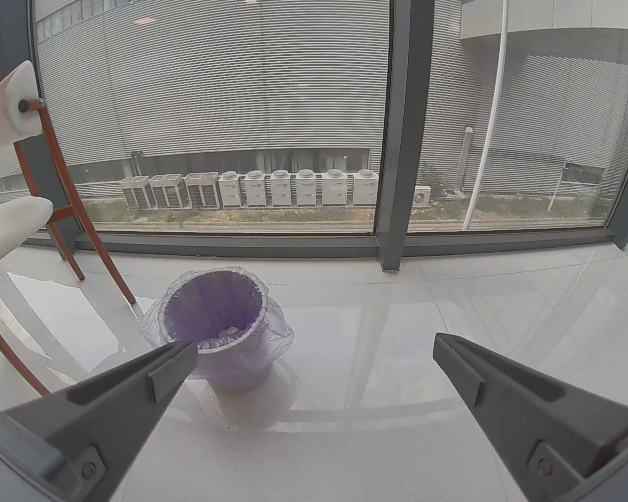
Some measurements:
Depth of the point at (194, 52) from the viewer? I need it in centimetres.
62.8
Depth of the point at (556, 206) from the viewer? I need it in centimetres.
92.1
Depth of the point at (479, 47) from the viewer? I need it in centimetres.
57.7
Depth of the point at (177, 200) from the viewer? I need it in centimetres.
95.3
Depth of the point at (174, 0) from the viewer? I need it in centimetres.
51.4
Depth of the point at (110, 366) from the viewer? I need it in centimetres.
60.7
